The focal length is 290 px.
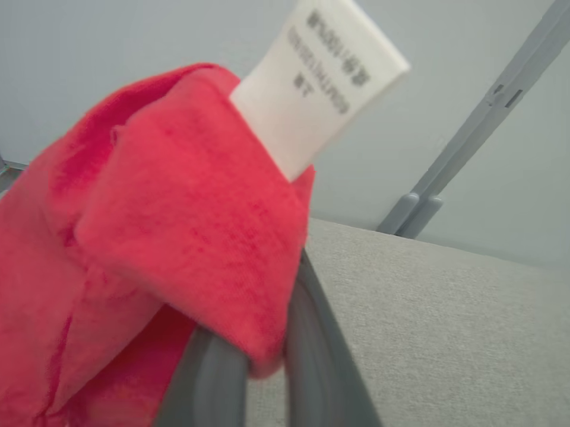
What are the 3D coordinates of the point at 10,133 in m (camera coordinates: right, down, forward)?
(-0.613, -0.180, 0.571)

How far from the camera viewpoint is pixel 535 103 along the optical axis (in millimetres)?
533

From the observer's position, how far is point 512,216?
2.422 feet

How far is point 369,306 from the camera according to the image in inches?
11.18

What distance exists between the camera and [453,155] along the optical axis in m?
0.612

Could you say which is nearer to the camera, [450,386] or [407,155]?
[450,386]

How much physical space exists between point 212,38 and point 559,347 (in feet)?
1.970

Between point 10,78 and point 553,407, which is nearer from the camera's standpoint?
point 553,407

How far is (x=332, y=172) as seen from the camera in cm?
64.5

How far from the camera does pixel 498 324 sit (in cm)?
31.8

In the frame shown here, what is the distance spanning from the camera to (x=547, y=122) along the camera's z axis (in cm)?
55.8

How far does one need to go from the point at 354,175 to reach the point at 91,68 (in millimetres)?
557

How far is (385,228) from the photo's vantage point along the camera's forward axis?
0.751 m

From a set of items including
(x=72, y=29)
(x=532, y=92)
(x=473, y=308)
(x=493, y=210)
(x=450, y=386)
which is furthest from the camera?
(x=493, y=210)

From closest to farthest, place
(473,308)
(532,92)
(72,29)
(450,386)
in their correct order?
(450,386) < (473,308) < (72,29) < (532,92)

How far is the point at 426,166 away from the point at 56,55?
74.2cm

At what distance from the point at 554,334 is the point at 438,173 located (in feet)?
1.249

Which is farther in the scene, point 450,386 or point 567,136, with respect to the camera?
point 567,136

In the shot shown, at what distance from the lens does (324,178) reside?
0.653m

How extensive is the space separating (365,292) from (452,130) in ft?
1.413

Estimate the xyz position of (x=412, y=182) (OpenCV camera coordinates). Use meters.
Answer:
(0.281, -0.068, 0.664)

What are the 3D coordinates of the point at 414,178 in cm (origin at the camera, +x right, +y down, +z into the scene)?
(27.9, -7.7, 65.4)

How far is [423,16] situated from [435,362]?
457 millimetres
